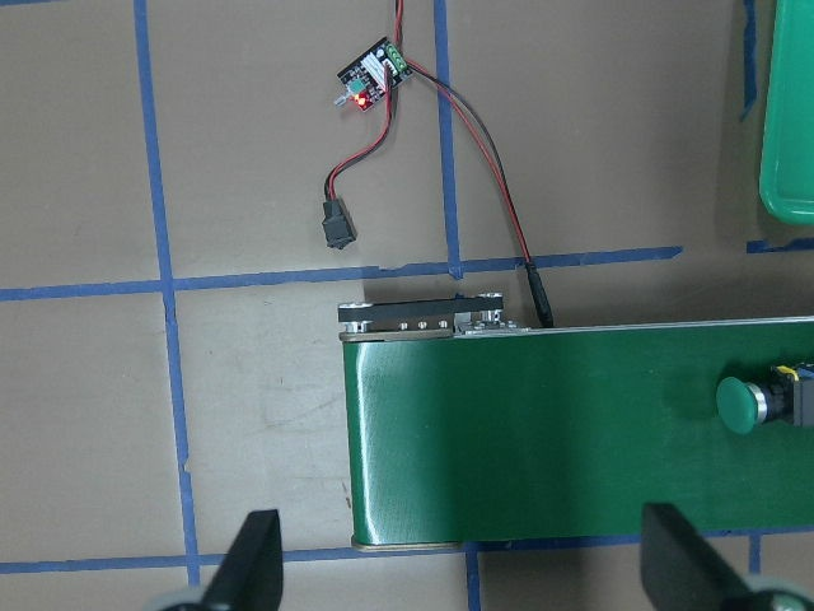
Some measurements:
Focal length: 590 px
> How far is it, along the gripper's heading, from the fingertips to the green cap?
24.5 cm
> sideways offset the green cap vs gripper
right 21.0 cm
